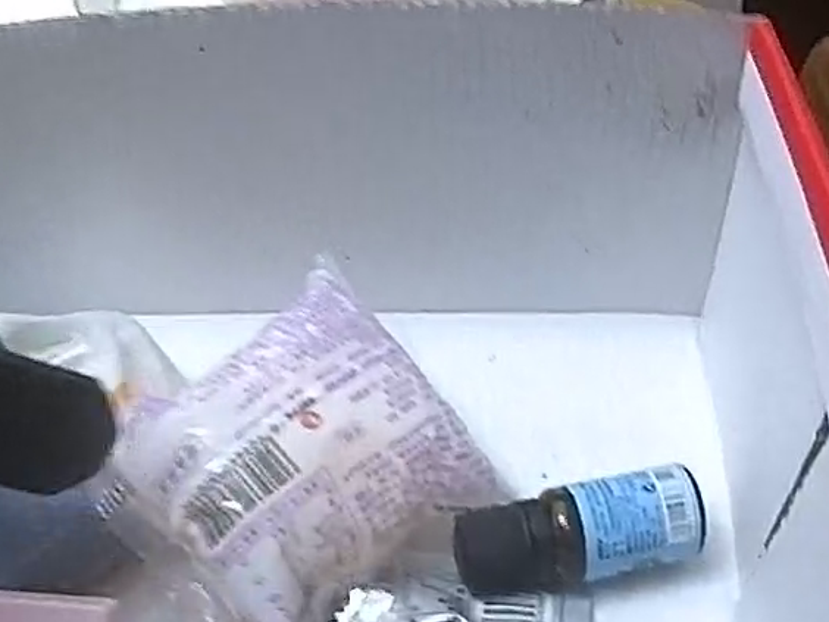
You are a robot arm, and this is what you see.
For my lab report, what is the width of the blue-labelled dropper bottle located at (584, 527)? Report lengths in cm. 2.6cm
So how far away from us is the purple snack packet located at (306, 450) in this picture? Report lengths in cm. 24.3cm
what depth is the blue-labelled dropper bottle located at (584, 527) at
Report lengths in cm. 25.8cm
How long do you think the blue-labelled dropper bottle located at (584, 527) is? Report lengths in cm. 6.4cm
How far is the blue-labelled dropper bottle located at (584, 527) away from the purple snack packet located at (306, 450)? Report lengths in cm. 7.1cm
